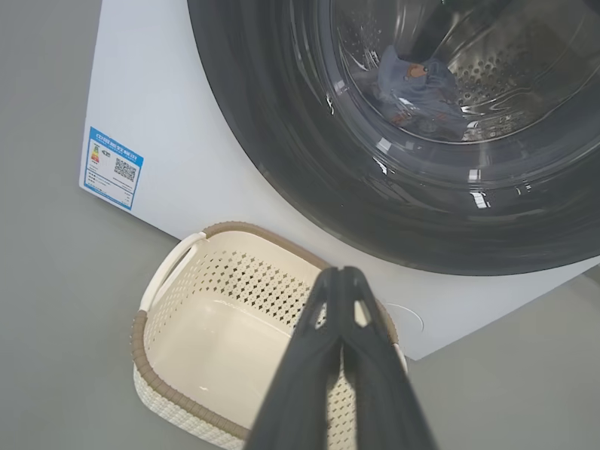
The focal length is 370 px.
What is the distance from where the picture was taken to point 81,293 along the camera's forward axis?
471 mm

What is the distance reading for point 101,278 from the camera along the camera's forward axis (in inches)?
19.37

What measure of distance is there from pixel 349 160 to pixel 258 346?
31.8 centimetres

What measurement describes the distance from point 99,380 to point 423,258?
37.3cm

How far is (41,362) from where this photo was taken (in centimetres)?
41.5

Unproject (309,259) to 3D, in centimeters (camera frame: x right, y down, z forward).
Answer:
(1.5, 4.5, 49.3)

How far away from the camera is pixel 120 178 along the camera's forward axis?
19.61 inches

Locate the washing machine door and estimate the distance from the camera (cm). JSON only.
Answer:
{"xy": [261, 137], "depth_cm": 35.7}

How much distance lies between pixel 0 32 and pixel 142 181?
0.420m

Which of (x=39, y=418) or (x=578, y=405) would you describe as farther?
(x=578, y=405)

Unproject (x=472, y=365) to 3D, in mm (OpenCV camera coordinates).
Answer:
(333, 272, 679)

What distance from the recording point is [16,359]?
1.335 ft

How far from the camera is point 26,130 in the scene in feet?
1.840

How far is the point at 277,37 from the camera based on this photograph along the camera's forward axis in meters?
0.305

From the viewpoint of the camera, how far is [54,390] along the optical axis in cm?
40.5

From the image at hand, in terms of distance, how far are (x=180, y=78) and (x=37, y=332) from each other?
309 mm

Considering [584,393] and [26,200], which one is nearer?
[26,200]

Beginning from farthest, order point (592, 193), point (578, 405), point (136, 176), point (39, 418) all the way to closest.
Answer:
1. point (578, 405)
2. point (136, 176)
3. point (39, 418)
4. point (592, 193)
